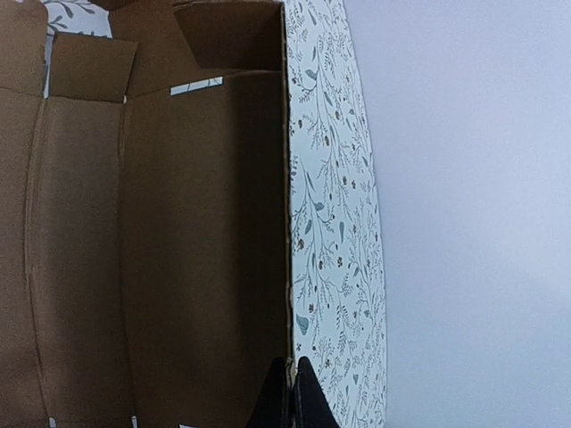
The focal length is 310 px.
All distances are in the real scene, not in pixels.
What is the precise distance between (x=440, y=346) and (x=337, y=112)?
53.0 centimetres

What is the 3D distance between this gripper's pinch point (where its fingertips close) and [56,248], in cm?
12.3

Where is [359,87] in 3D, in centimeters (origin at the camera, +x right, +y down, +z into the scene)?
(15.8, -26.8, 60.7)

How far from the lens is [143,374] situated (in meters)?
0.150

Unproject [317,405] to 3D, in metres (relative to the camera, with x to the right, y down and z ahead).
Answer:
(0.007, 0.047, 0.063)

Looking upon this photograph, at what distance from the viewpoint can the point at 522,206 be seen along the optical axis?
46.6 cm

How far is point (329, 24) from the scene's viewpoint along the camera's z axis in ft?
1.645

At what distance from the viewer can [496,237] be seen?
498 mm

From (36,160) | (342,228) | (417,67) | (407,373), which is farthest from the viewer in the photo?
(407,373)

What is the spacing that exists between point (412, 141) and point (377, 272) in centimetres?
27.6

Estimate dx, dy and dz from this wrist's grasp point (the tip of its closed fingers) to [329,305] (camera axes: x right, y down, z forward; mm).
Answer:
(55, 70, 293)

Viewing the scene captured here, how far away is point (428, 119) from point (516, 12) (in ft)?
1.087

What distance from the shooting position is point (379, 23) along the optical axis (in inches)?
22.71

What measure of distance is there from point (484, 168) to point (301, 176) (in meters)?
0.400

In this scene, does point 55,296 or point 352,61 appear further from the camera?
point 352,61

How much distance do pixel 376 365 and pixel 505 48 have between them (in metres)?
0.708

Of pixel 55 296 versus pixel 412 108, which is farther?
pixel 412 108

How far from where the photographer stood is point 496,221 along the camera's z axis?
19.55 inches

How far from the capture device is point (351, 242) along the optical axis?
0.470 metres

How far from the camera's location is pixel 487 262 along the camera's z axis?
1.670 ft

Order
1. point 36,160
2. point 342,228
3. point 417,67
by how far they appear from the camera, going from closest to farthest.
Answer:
point 36,160, point 342,228, point 417,67

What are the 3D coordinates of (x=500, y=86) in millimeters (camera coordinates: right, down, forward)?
(424, -248, 464)

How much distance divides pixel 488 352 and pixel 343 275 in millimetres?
413

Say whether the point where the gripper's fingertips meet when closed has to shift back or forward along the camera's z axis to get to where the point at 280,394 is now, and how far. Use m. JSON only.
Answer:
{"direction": "back", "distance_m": 0.027}

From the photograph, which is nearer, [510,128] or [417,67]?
[510,128]

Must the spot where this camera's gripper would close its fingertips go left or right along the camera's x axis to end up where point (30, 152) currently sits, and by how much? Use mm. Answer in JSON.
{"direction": "left", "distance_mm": 126}

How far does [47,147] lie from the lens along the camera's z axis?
118 millimetres
